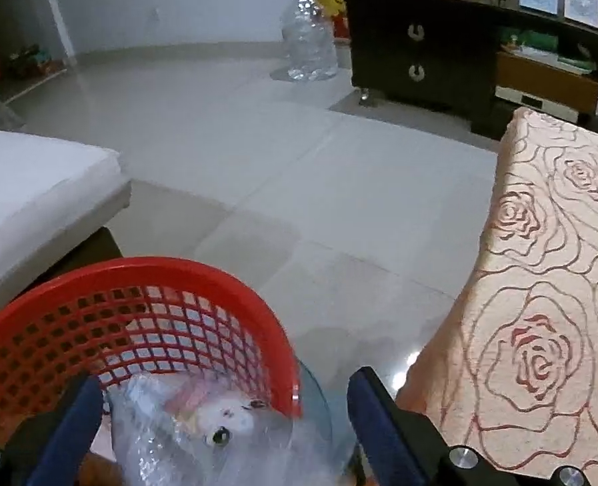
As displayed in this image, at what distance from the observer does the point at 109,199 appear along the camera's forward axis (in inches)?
17.91

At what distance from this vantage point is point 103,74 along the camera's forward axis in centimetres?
240.2

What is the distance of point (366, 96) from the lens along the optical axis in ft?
4.702

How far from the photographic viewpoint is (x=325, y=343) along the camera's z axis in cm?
72.6

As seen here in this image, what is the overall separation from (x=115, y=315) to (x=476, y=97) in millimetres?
1291

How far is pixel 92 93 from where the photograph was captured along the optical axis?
212.4 centimetres

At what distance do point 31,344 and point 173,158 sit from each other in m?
1.182

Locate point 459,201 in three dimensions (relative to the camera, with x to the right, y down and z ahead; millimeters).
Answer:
(416, -111, 1005)

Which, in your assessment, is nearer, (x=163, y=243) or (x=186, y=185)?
(x=163, y=243)

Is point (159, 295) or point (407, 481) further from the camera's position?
point (159, 295)

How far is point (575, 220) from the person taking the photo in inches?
12.50

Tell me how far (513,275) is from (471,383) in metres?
0.100

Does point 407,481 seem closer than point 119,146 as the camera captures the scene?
Yes

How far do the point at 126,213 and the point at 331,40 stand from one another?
1179 mm

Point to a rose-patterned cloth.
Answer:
(595, 303)

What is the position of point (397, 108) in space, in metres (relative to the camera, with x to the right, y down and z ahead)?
(0.368, -0.487, 1.419)

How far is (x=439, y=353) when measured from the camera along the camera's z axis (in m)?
0.243

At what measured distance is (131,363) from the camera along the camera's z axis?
0.252 m
